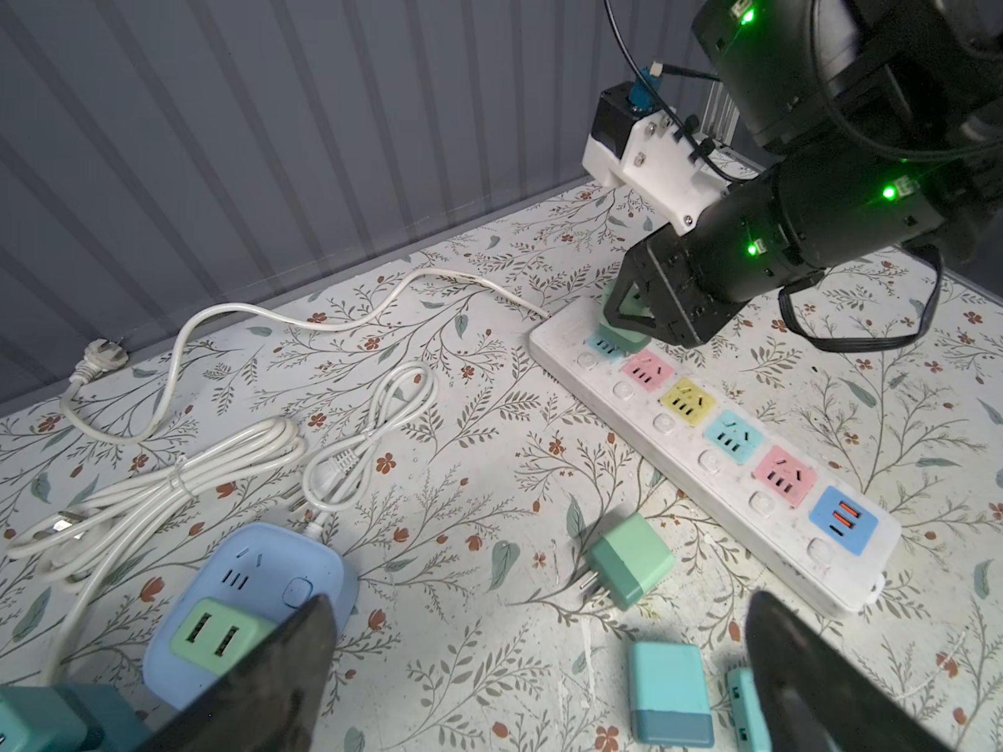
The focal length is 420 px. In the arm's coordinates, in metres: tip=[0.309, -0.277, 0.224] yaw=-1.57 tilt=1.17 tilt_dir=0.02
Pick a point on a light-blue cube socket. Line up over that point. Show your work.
Light-blue cube socket: at (670, 698)
Spot straight below the gripper: (547, 708)
Gap right in the image ≈ 0.070 m
Gap up in the image ≈ 0.002 m
Image right, in the arm's axes = (cos(yaw), sin(yaw)) = (cos(-1.57), sin(-1.57)) = (0.001, -1.000)
Image up, in the arm's axes = (-sin(yaw), cos(yaw)) = (1.000, 0.001)
Move = gap right × image right + gap up × image up = 0.070 × (0.001, -1.000) + 0.002 × (1.000, 0.001) = (0.002, -0.070) m
Target = tip + move = (0.309, -0.277) + (0.002, -0.070) = (0.311, -0.347) m
Distance to move = √(0.002² + (-0.070)²) = 0.070 m
Lined up before moving (within 0.02 m)? 0.070 ≥ 0.02, so no
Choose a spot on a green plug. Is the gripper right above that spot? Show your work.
Green plug: at (632, 559)
Spot straight below the gripper: (547, 708)
Gap right in the image ≈ 0.058 m
Gap up in the image ≈ 0.071 m
Image right, in the arm's axes = (cos(yaw), sin(yaw)) = (cos(-1.57), sin(-1.57)) = (0.001, -1.000)
Image up, in the arm's axes = (-sin(yaw), cos(yaw)) = (1.000, 0.001)
Move = gap right × image right + gap up × image up = 0.058 × (0.001, -1.000) + 0.071 × (1.000, 0.001) = (0.071, -0.058) m
Target = tip + move = (0.309, -0.277) + (0.071, -0.058) = (0.380, -0.335) m
Distance to move = √(0.071² + (-0.058)²) = 0.092 m
Lined up (within 0.02 m)? 0.092 ≥ 0.02, so no
